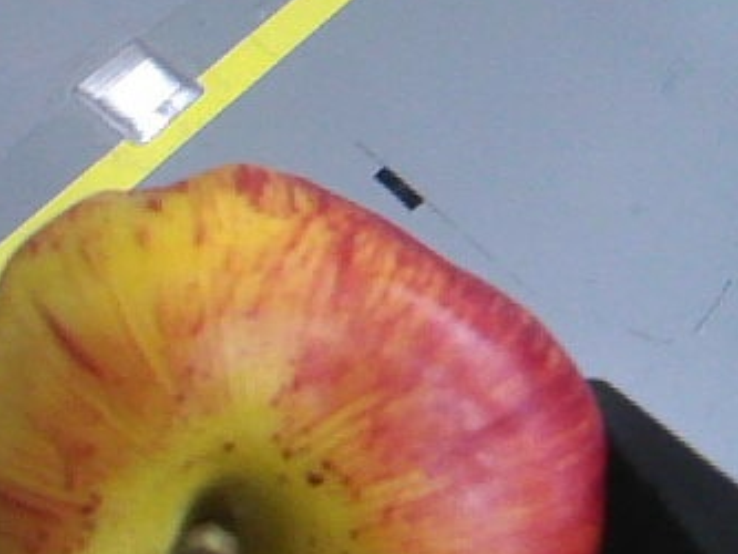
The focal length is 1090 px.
Looking through the camera, pixel x=559, y=47 is about 1.4 m away.
The camera's distance to pixel x=422, y=47 comes out to 1.4 m.
In this image, the depth of pixel x=513, y=91 is roughly 1.4 m.
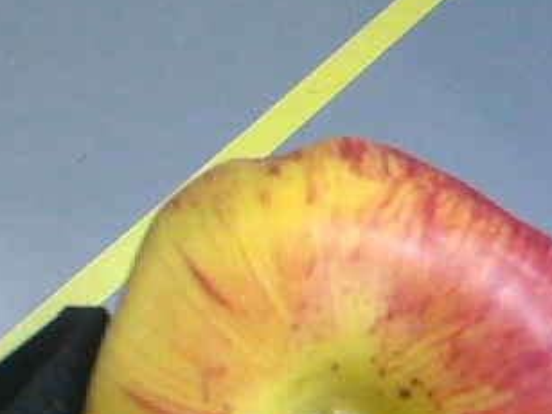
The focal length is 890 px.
Looking through the camera, pixel x=459, y=60 is about 1.3 m away.
The camera's distance to pixel x=214, y=110 comes out to 1.3 m.
In this image, the depth of pixel x=547, y=92 is roughly 1.3 m.
